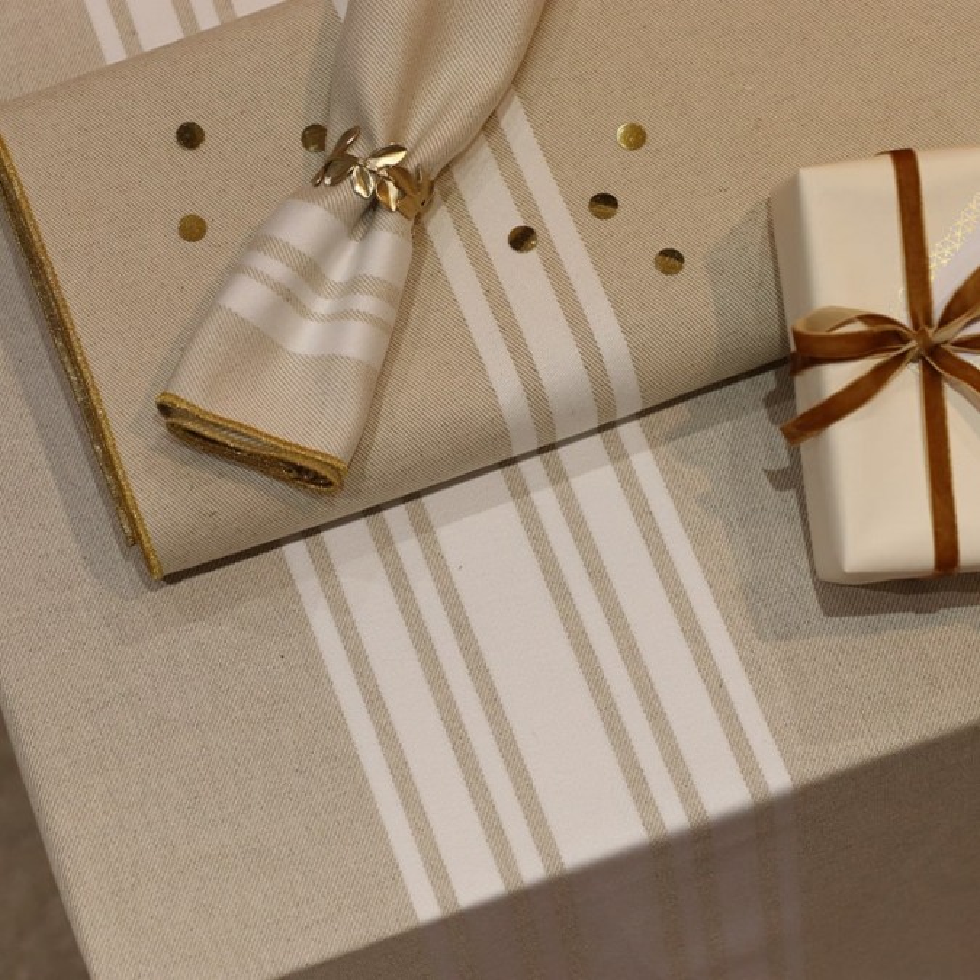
Operator: At what distance from the camera does pixel (847, 363) appear? (in centimetres) A rough figure will do. Tell me briefly.
Robot: That's 92 centimetres.
Operator: What distance is there between the napkin ring at (378, 176) and pixel (825, 363)? (in centimetres) A rough figure will do. Tell me briefly.
Robot: It's about 21 centimetres.
Operator: distance from camera to the napkin ring at (378, 176)? (in centimetres) A rough figure will do. Tell me briefly.
Robot: 94 centimetres from the camera.
Operator: So how far away from us is pixel (825, 363) in this picture? (in centimetres) A rough figure will do. Tell me briefly.
Robot: Around 92 centimetres.
Operator: Pixel (487, 597) is less than 200 centimetres from camera, true? Yes or no?
Robot: Yes
